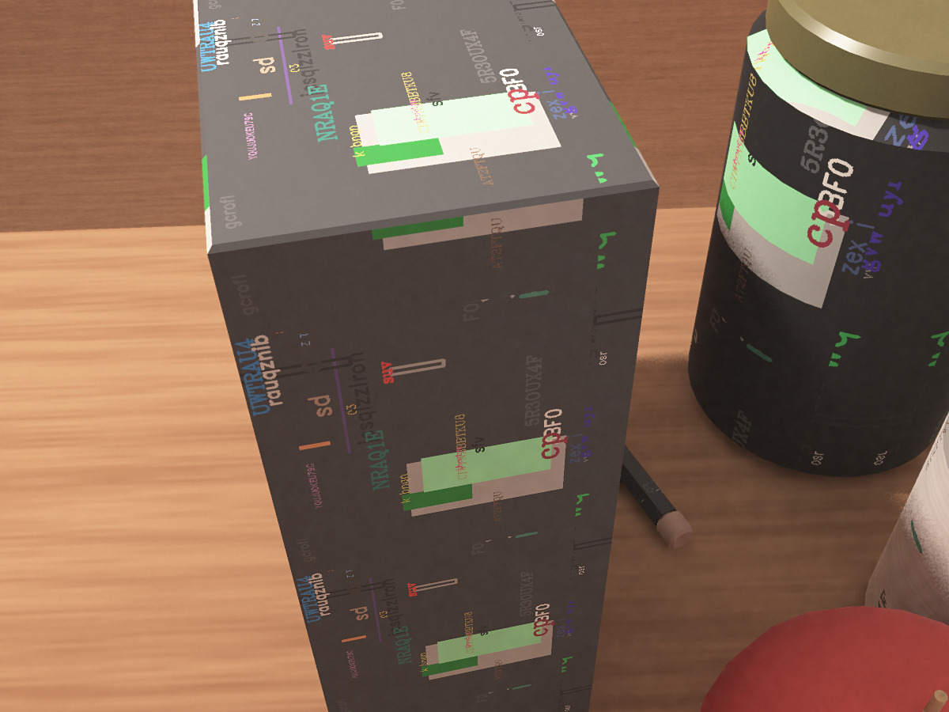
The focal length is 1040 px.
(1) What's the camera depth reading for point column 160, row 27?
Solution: Approximately 94.3in.
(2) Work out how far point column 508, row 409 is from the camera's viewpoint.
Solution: Depth: 6.7in.
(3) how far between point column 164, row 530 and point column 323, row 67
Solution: 8.3in or so.
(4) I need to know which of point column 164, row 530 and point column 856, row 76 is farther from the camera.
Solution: Point column 164, row 530 is further away.
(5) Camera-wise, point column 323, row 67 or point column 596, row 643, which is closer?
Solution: It's point column 323, row 67.
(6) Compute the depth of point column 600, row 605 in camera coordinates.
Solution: It's 8.8in away.
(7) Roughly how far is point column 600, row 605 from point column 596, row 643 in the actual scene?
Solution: Looks like 0.7in.
